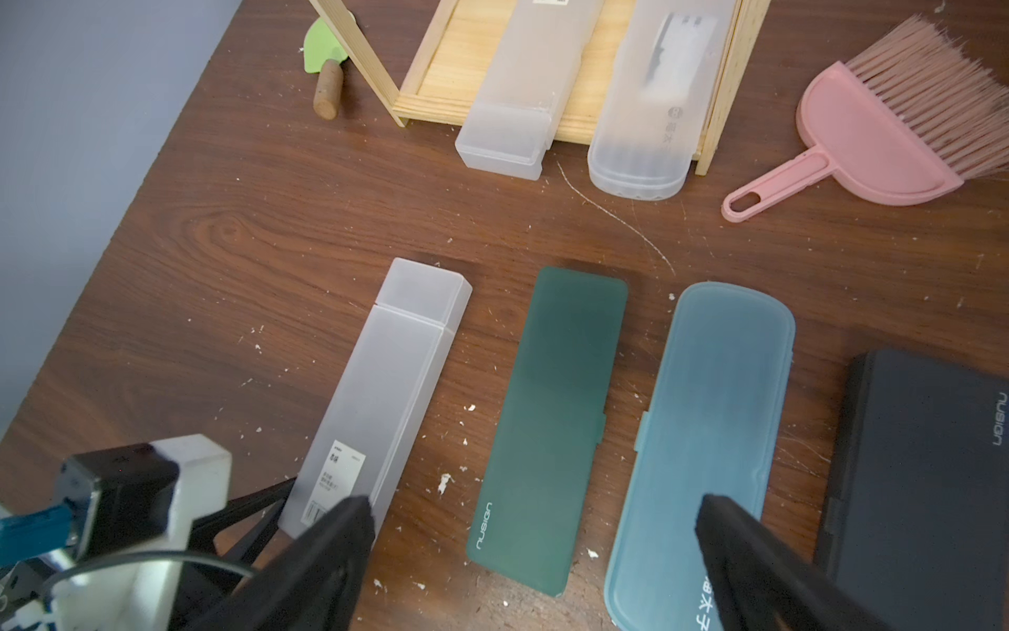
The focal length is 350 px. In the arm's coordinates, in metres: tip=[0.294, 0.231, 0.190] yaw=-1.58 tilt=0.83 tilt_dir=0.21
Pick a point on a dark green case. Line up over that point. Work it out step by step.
Dark green case: at (523, 531)
Where the gripper would land: (573, 480)
Gap right in the image ≈ -0.034 m
Gap up in the image ≈ -0.030 m
Image right, in the arm's axes = (cos(yaw), sin(yaw)) = (cos(-1.58), sin(-1.58)) = (-0.009, -1.000)
Image up, in the arm's axes = (-sin(yaw), cos(yaw)) = (1.000, -0.009)
Move = gap right * image right + gap up * image up = -0.034 * (-0.009, -1.000) + (-0.030) * (1.000, -0.009) = (-0.030, 0.034) m
Target = tip + move = (0.294, 0.231) + (-0.030, 0.034) = (0.264, 0.265) m
Length of the move = sqrt((-0.030)^2 + 0.034^2) = 0.045 m
Lined up already (within 0.02 m)? 0.045 >= 0.02, so no
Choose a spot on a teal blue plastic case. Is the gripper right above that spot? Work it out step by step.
Teal blue plastic case: at (709, 424)
Where the gripper would land: (573, 480)
Gap right in the image ≈ 0.090 m
Gap up in the image ≈ 0.033 m
Image right, in the arm's axes = (cos(yaw), sin(yaw)) = (cos(-1.58), sin(-1.58)) = (-0.009, -1.000)
Image up, in the arm's axes = (-sin(yaw), cos(yaw)) = (1.000, -0.009)
Move = gap right * image right + gap up * image up = 0.090 * (-0.009, -1.000) + 0.033 * (1.000, -0.009) = (0.032, -0.090) m
Target = tip + move = (0.294, 0.231) + (0.032, -0.090) = (0.326, 0.141) m
Length of the move = sqrt(0.032^2 + (-0.090)^2) = 0.096 m
Lined up (within 0.02 m)? 0.096 >= 0.02, so no
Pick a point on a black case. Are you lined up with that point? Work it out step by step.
Black case: at (912, 537)
Where the gripper would land: (573, 480)
Gap right in the image ≈ 0.180 m
Gap up in the image ≈ -0.024 m
Image right, in the arm's axes = (cos(yaw), sin(yaw)) = (cos(-1.58), sin(-1.58)) = (-0.009, -1.000)
Image up, in the arm's axes = (-sin(yaw), cos(yaw)) = (1.000, -0.009)
Move = gap right * image right + gap up * image up = 0.180 * (-0.009, -1.000) + (-0.024) * (1.000, -0.009) = (-0.026, -0.180) m
Target = tip + move = (0.294, 0.231) + (-0.026, -0.180) = (0.268, 0.051) m
Length of the move = sqrt((-0.026)^2 + (-0.180)^2) = 0.182 m
Lined up (within 0.02 m)? 0.182 >= 0.02, so no
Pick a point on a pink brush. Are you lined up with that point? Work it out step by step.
Pink brush: at (902, 116)
Where the gripper would land: (573, 480)
Gap right in the image ≈ 0.257 m
Gap up in the image ≈ 0.239 m
Image right, in the arm's axes = (cos(yaw), sin(yaw)) = (cos(-1.58), sin(-1.58)) = (-0.009, -1.000)
Image up, in the arm's axes = (-sin(yaw), cos(yaw)) = (1.000, -0.009)
Move = gap right * image right + gap up * image up = 0.257 * (-0.009, -1.000) + 0.239 * (1.000, -0.009) = (0.237, -0.259) m
Target = tip + move = (0.294, 0.231) + (0.237, -0.259) = (0.531, -0.028) m
Length of the move = sqrt(0.237^2 + (-0.259)^2) = 0.351 m
Lined up (within 0.02 m)? 0.351 >= 0.02, so no
